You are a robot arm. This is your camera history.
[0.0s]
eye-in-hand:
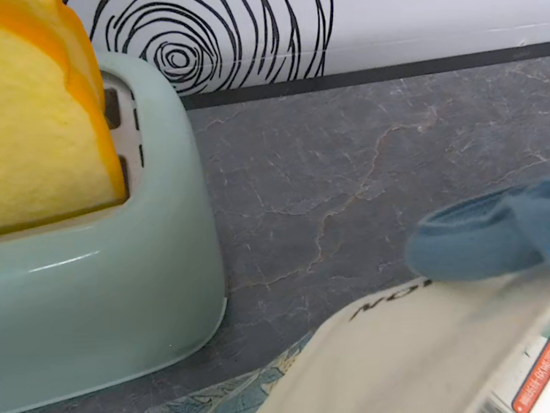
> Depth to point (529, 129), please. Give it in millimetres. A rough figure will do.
454
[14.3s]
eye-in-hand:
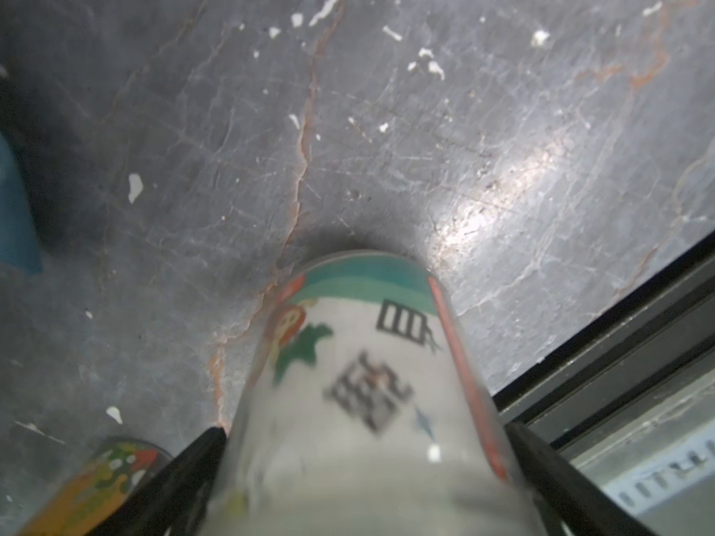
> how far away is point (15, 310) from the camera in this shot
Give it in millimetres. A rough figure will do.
143
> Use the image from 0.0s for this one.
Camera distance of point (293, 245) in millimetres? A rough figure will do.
398
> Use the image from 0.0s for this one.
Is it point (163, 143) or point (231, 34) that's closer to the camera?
point (163, 143)
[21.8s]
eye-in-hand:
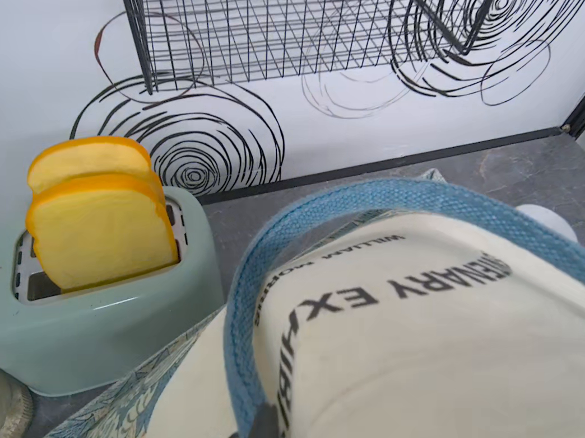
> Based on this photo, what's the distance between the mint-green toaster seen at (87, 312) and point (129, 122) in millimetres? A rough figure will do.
269
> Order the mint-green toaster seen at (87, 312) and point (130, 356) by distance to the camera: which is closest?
mint-green toaster seen at (87, 312)
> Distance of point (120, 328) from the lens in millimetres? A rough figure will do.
347
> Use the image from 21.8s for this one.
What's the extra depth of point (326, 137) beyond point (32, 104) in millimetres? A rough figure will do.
176
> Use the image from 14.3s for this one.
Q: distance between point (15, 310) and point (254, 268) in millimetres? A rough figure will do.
114
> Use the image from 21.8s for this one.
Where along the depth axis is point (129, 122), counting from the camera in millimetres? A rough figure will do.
500
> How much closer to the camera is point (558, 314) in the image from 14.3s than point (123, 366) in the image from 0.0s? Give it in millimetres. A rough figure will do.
167
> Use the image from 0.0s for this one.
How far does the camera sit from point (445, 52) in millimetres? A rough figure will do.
524
